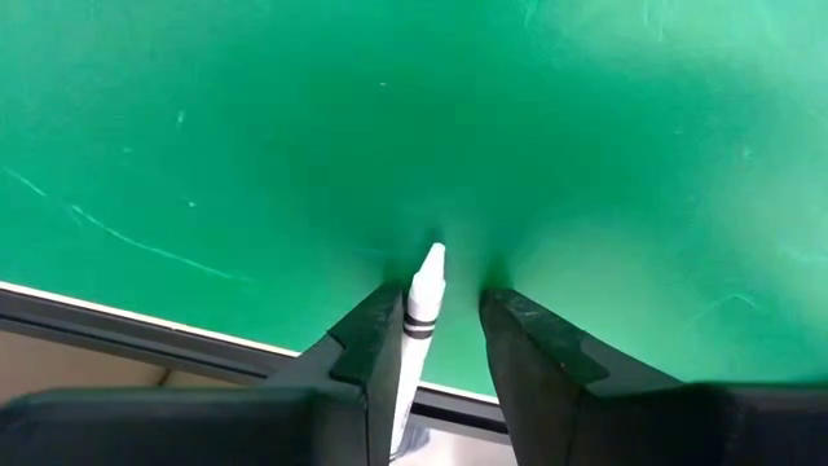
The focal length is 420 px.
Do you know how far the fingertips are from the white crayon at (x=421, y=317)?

Approx. 0.9 centimetres.

